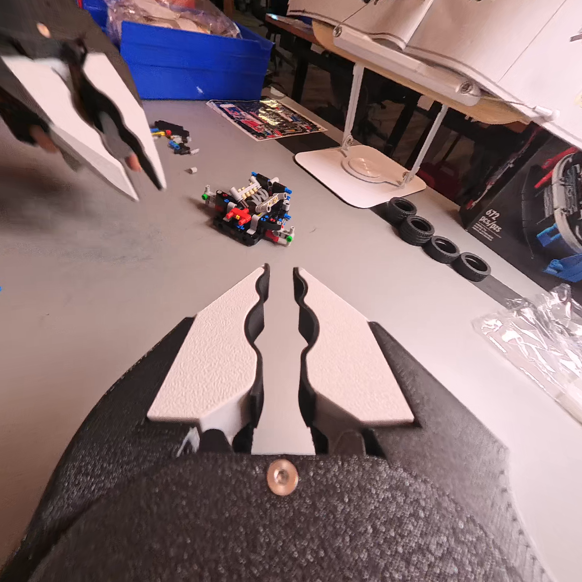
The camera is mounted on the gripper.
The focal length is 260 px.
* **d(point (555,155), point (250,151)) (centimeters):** 41.1
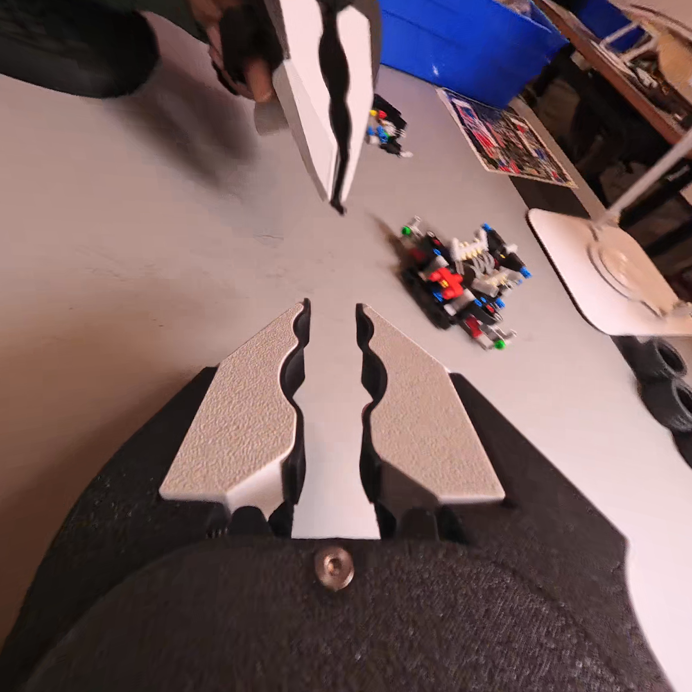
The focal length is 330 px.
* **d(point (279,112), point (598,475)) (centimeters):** 32.0
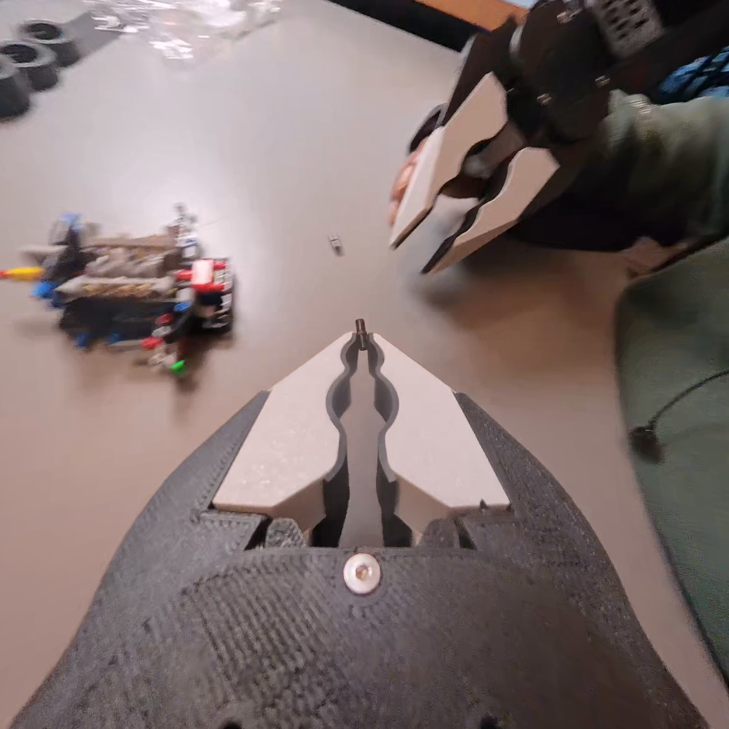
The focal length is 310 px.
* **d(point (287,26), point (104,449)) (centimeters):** 53.6
